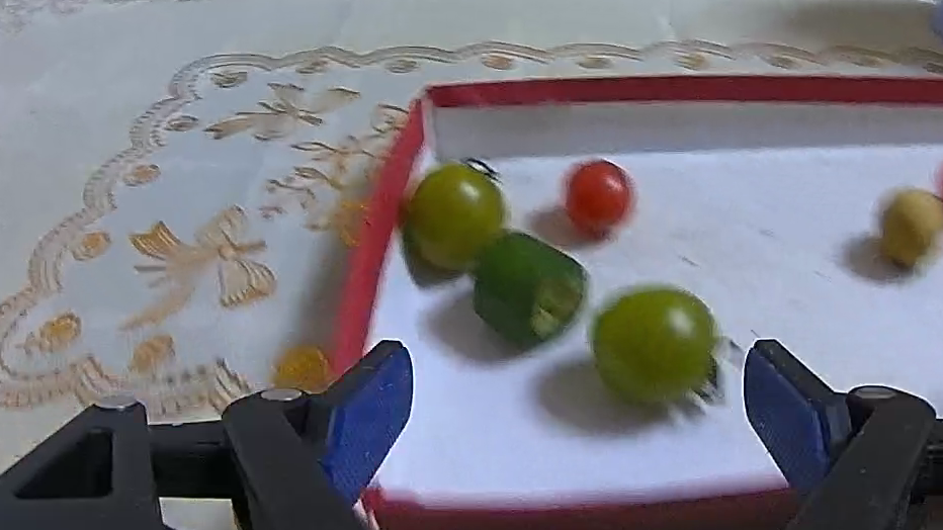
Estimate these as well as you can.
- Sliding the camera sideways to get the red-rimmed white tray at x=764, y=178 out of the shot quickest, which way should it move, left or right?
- left
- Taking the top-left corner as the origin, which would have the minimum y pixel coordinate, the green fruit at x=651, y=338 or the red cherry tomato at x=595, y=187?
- the red cherry tomato
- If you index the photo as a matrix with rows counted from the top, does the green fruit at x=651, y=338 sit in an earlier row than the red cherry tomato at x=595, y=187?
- no
